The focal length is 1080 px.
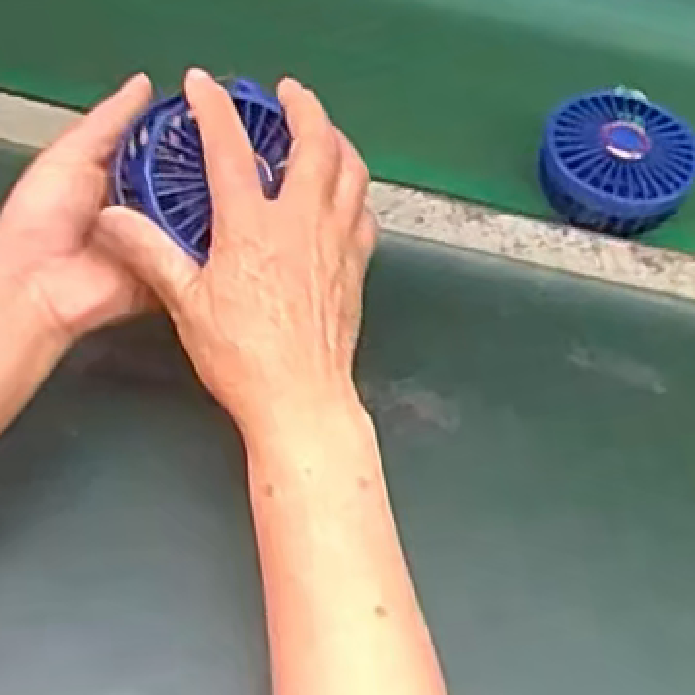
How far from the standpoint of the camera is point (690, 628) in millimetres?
526

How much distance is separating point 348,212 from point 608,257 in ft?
0.662

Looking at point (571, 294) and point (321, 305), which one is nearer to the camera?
point (321, 305)

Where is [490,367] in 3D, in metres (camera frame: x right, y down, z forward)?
(0.075, 0.010, 0.574)

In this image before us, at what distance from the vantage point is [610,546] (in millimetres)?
544

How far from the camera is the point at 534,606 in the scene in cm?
52.8

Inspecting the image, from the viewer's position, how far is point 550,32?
756 mm

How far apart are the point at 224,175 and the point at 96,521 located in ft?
0.629

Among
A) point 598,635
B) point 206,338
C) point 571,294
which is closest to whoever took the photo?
point 206,338

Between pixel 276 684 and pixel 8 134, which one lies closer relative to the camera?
pixel 276 684

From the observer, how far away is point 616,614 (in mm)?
529

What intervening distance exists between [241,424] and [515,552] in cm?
16.8

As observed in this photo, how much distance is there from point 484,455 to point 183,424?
0.514ft

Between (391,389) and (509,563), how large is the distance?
0.103 meters

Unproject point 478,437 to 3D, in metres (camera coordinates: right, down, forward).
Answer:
(0.067, 0.046, 0.561)

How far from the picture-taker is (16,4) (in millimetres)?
757

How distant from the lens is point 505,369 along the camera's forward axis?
575mm

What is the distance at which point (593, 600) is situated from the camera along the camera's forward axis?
1.744 ft

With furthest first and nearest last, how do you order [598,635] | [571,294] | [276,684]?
[571,294] → [598,635] → [276,684]

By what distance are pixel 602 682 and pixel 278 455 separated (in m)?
0.197

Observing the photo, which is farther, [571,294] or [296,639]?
[571,294]

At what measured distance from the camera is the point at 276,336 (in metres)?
0.456

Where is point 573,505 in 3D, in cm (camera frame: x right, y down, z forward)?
(11.3, 7.9, 55.2)
